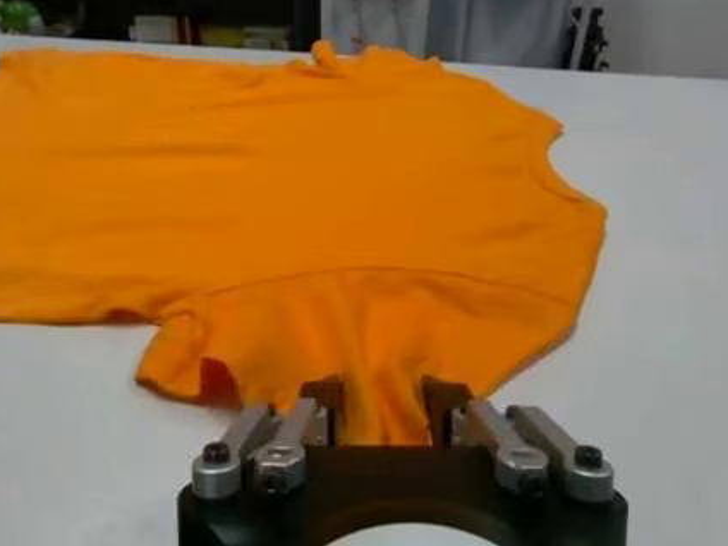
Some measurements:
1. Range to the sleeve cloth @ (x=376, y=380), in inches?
9.3in
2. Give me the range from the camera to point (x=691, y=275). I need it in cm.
31.0cm
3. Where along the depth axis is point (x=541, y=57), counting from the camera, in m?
1.854m
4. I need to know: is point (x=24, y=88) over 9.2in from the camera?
Yes
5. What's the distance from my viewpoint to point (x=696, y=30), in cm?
177.1cm
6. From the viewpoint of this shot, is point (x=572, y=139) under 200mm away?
No
